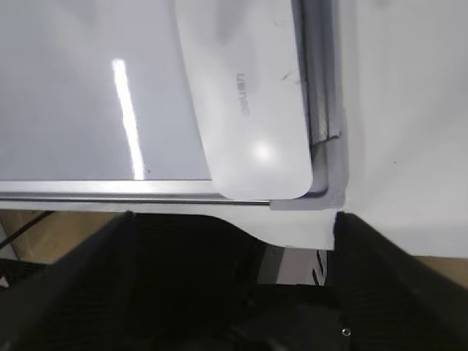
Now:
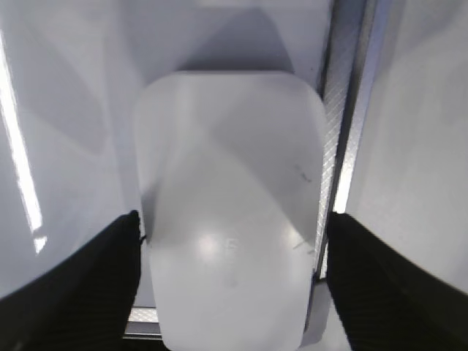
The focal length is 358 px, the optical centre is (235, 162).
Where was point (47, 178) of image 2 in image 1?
[137, 80]
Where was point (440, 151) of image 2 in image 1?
[416, 17]
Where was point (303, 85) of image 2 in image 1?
out of view
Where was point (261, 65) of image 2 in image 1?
out of view
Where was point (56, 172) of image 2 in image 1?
[143, 74]
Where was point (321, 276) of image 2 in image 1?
[329, 135]
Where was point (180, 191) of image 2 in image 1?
[204, 45]
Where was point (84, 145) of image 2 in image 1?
[157, 51]
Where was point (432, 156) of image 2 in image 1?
[410, 22]
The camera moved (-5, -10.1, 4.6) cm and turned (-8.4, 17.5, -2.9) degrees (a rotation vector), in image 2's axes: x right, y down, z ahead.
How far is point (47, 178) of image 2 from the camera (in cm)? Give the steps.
Same point in image 1: (137, 80)
Lens distortion: small
Corrected for the turn = (137, 80) rotated by (8.4, -17.5, 2.9) degrees = (2, -4)
Parallax in y = -4 - 178 = -182 px
Pixels from centre = -4 - 162 = -166 px
Depth = (focal length * move down - pixels from centre * move ahead) / parallax = (358 * (-10.1) - (-166) * 4.6) / (-182) = (-3615.8 - (-763.6)) / (-182) = -2852.2 / (-182) = 15.7 cm
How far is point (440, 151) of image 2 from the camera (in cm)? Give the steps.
Same point in image 1: (416, 17)
Lens distortion: small
Corrected for the turn = (416, 17) rotated by (8.4, -17.5, 2.9) degrees = (309, -23)
Parallax in y = -23 - 151 = -174 px
Pixels from centre = -23 - 162 = -185 px
Depth = (focal length * move down - pixels from centre * move ahead) / parallax = (358 * (-10.1) - (-185) * 4.6) / (-174) = (-3615.8 - (-851)) / (-174) = -2764.8 / (-174) = 15.9 cm
